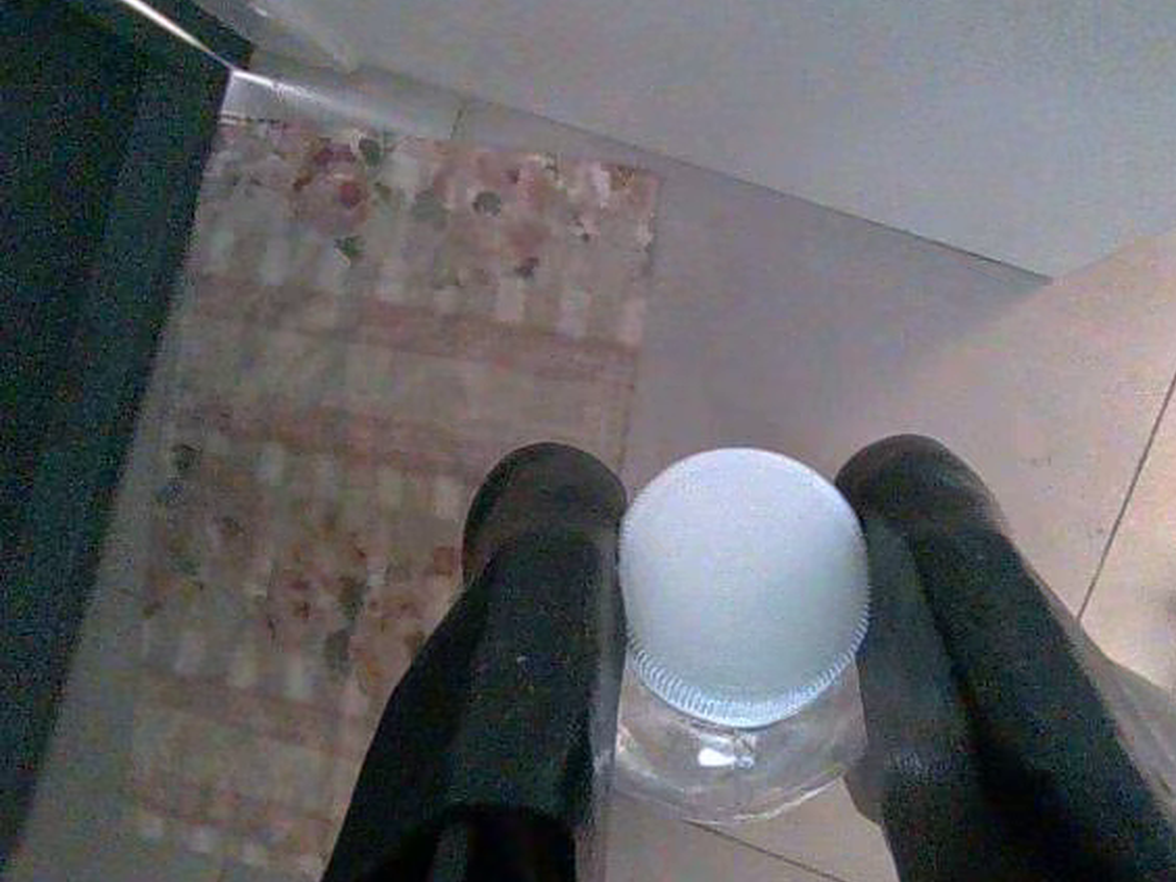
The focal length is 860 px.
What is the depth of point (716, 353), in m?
0.67
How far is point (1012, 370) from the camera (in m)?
0.65
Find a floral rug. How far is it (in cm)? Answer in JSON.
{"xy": [357, 474], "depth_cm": 71.2}
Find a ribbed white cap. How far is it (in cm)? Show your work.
Position in the image: (745, 586)
Edges: (736, 450), (752, 727)
Size in pixels = √((752 − 736)² + (727 − 450)²) = 277 px
Actual size ≈ 2.9 cm
Distance = focal length × actual size ÷ size in pixels = 860 × 2.9 ÷ 277 = 9.0 cm
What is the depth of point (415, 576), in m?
0.71
